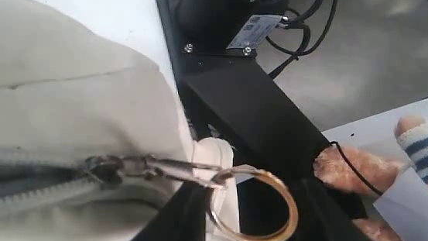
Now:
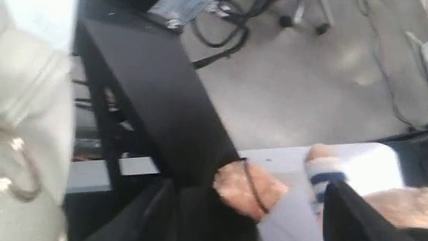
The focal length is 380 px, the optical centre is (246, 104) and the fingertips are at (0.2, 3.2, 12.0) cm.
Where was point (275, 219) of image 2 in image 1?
[390, 198]
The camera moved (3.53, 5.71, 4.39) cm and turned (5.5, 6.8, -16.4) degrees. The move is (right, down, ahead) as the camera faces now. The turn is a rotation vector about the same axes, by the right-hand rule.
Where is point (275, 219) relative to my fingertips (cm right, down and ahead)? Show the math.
Match in image 1: (390, 198)
Lens distortion: small
With the camera's turn undone = (390, 198) rotated by (-5.5, -6.8, 16.4) degrees = (308, 265)
Parallax in y = 265 - 219 = 46 px
Pixels from centre = 265 - 104 = 161 px
Depth = (focal length * move down - pixels from centre * move ahead) / parallax = (380 * 5.71 - 161 * 4.39) / 46 = (2169.8 - 706.79) / 46 = 1463.01 / 46 = 31.8 cm
Right of the camera = (x - centre x) * depth / focal length = (275 - 246) * 31.8 / 380 = 2.4 cm
Down from the camera = (y - centre y) * depth / focal length = (219 - 104) * 31.8 / 380 = 9.6 cm
From the fingertips = (right, down, depth) - fingertips = (2.4, 9.6, 31.8) - (0.2, 3.2, 12.0) = (2.2, 6.4, 19.8) cm
Is that point where the fingertips would close? no
